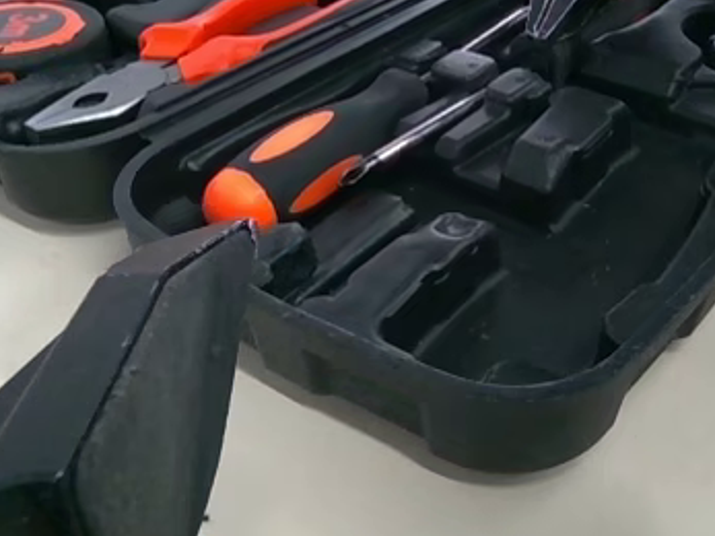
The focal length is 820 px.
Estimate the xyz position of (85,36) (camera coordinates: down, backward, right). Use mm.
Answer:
(-76, -273, -88)

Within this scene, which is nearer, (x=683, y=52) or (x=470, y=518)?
(x=470, y=518)

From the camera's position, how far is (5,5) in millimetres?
293

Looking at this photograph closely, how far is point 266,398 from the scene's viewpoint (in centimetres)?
18.5

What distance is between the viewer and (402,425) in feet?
0.531

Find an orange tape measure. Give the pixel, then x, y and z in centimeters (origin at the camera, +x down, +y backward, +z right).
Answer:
(7, 29), at (-7.8, -27.7, -11.4)

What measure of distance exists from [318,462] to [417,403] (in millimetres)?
29

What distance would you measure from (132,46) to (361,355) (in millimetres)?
177

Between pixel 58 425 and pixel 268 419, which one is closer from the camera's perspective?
pixel 58 425

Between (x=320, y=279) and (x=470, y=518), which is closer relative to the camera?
(x=470, y=518)

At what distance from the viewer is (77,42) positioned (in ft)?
0.884

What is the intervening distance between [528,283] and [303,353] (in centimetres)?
6.2

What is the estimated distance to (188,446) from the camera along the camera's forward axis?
0.083m

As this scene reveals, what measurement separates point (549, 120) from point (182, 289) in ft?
0.548

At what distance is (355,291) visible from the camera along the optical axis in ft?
0.566

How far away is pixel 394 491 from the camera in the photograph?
0.532 feet

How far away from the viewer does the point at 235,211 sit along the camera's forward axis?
8.02 inches

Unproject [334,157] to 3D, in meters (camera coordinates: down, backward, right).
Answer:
(-0.030, -0.220, -0.006)
